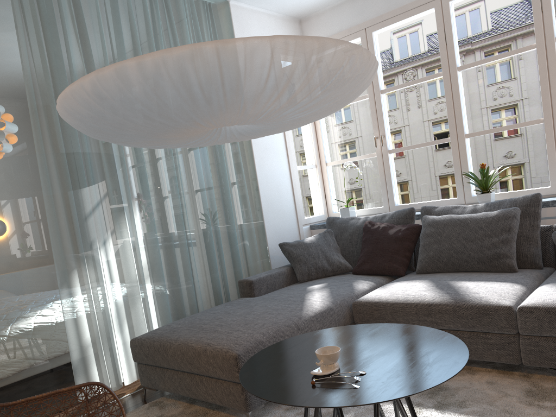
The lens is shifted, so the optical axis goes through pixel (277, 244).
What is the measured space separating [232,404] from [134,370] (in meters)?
1.05

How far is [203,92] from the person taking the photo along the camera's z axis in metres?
1.70

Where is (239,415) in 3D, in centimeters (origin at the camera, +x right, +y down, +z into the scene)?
(-21, 90, 254)

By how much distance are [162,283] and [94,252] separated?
0.54 metres

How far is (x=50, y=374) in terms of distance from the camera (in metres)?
2.76

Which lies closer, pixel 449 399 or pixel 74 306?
pixel 449 399

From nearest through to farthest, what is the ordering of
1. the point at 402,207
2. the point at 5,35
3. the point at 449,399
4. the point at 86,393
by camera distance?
the point at 86,393 → the point at 449,399 → the point at 5,35 → the point at 402,207

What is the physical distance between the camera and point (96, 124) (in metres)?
1.95

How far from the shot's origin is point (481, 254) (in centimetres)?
306

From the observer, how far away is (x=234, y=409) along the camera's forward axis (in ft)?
7.85

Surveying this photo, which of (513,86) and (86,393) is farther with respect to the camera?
(513,86)

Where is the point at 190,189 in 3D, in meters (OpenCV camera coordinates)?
(-0.65, -0.41, 3.58)

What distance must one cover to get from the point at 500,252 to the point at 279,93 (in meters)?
1.92

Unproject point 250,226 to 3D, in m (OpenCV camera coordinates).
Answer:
(-0.23, -0.16, 4.03)

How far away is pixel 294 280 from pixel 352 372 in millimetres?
2197

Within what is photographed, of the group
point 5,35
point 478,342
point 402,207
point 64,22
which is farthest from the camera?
point 402,207

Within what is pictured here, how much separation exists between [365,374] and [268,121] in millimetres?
1158

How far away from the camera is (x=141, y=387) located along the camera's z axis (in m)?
3.19

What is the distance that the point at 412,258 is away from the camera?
11.8 ft

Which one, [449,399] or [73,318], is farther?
[73,318]

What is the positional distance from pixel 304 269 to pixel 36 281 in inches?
73.4

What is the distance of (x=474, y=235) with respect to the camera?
10.3 ft

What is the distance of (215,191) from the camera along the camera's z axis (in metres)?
3.76
